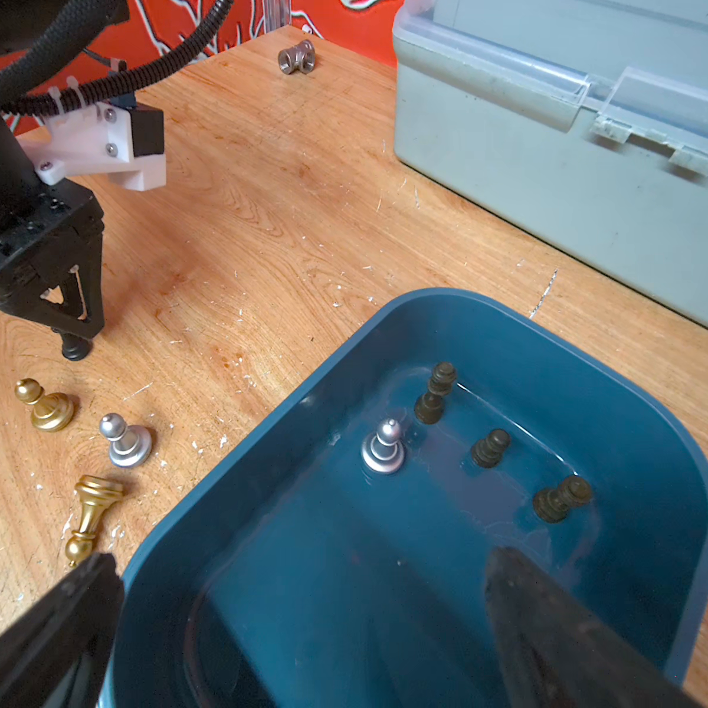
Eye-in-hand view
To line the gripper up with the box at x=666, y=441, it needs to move 17 centimeters to the right.
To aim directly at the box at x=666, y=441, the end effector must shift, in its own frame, down.
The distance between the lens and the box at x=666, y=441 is 18 centimeters.
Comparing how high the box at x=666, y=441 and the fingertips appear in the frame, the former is higher.
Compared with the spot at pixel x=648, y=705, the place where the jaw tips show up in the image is higher.
